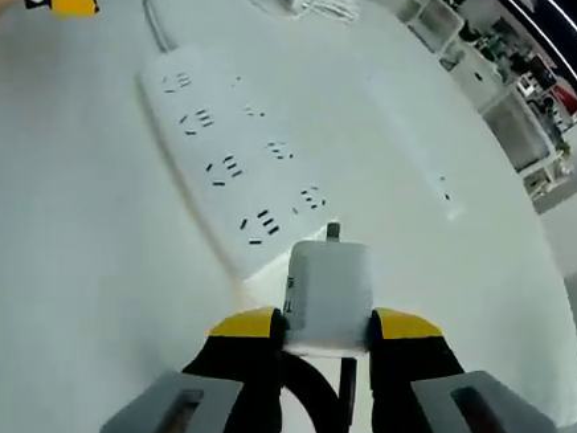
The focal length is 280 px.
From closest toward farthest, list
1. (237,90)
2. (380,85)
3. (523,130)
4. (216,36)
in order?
1. (237,90)
2. (216,36)
3. (380,85)
4. (523,130)

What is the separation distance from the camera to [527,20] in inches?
96.69

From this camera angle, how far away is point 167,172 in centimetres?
19.9

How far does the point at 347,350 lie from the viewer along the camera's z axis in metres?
0.103

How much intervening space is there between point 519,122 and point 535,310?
1101 millimetres

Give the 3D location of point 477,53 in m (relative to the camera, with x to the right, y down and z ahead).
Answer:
(1.721, -1.507, 1.832)

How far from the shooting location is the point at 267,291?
0.199 metres

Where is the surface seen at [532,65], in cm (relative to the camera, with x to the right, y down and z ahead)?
(400.4, -246.6, 278.3)

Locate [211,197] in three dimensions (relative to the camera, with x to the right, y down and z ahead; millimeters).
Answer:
(-52, -12, 183)

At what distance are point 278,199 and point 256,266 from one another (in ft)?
0.161

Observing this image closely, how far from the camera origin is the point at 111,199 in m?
0.170

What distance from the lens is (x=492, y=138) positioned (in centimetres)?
69.5

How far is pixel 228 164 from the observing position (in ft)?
0.625

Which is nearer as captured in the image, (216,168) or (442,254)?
(216,168)

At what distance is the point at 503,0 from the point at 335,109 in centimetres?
546.0

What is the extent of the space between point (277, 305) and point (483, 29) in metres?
5.537

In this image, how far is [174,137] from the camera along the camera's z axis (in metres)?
0.191

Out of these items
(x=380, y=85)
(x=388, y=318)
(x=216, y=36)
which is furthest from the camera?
(x=380, y=85)

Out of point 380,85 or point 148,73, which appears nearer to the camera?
point 148,73

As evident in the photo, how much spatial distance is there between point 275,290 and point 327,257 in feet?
0.294

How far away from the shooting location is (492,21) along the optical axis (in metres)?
2.942

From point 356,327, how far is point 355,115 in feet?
0.990

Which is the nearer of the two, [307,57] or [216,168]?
[216,168]
